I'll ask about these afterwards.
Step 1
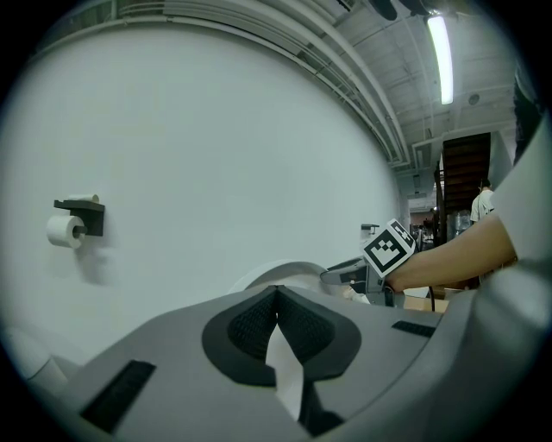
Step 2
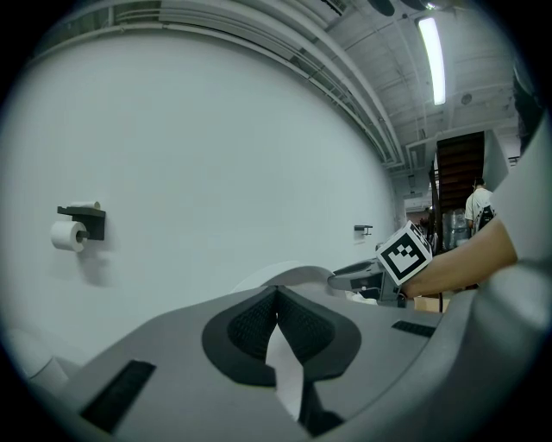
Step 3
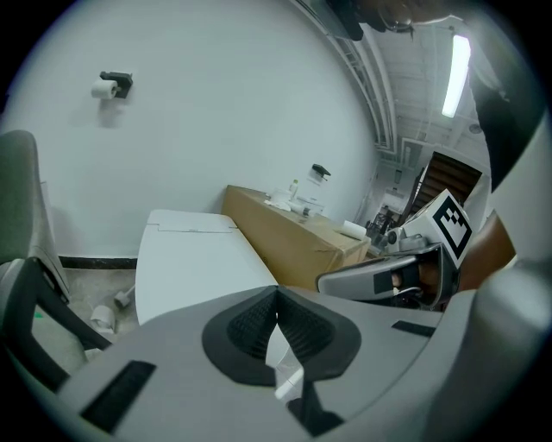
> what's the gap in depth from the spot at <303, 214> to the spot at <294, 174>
It's 483mm farther away.
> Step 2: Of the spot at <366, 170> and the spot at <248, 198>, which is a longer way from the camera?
Looks like the spot at <366, 170>.
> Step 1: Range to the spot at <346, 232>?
881mm, roughly.
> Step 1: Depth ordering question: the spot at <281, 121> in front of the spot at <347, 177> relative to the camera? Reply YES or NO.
YES
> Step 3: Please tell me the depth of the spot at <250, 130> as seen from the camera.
Depth: 767mm.
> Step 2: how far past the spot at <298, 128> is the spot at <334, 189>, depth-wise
Roughly 161mm farther from the camera.
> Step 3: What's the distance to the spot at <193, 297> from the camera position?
Its depth is about 240mm.
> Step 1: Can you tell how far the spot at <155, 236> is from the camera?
Maybe 324mm.
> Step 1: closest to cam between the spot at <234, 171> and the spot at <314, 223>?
The spot at <234, 171> is in front.
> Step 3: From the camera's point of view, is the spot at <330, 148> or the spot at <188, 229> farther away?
The spot at <330, 148> sits farther back.
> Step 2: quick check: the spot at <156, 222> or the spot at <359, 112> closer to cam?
That's the spot at <156, 222>.
